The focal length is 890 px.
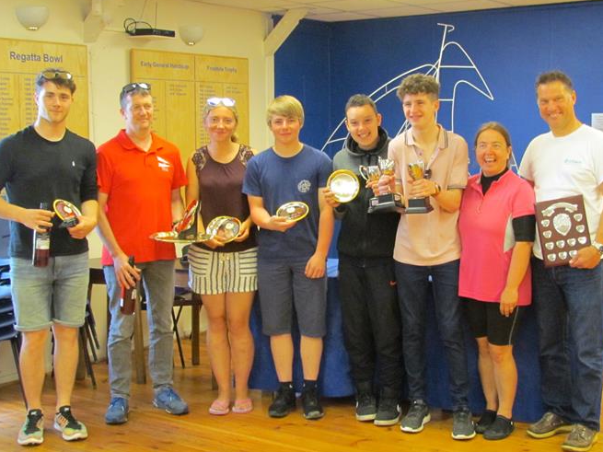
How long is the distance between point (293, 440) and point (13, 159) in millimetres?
1739

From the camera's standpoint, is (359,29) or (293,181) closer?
(293,181)

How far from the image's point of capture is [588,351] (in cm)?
369

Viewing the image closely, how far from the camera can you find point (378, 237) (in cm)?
401

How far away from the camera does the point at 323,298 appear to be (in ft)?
13.8

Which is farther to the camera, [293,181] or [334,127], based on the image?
[334,127]

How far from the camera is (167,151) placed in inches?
167

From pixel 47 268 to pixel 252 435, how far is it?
3.92 ft

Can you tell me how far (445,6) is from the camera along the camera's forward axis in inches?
265

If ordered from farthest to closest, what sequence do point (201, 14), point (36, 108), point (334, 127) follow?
1. point (334, 127)
2. point (201, 14)
3. point (36, 108)

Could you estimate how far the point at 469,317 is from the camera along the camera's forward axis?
392cm

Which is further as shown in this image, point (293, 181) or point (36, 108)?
point (36, 108)

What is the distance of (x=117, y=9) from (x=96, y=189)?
82.0 inches

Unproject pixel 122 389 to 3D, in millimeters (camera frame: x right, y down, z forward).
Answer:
(-860, 789, 4315)

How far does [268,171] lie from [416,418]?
1.32 meters

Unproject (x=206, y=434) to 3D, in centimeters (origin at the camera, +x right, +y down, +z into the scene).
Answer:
(-44, 96, 412)

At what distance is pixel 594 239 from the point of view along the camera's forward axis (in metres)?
3.61

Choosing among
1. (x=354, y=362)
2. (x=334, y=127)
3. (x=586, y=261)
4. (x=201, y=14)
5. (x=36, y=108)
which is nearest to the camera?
(x=586, y=261)

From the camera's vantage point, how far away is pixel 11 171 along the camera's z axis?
3.83 m

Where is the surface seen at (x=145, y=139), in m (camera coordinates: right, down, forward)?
(-0.73, -0.41, 4.20)

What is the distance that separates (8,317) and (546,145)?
2860 millimetres

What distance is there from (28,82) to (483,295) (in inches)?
118

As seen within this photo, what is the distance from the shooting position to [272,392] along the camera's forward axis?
4735mm
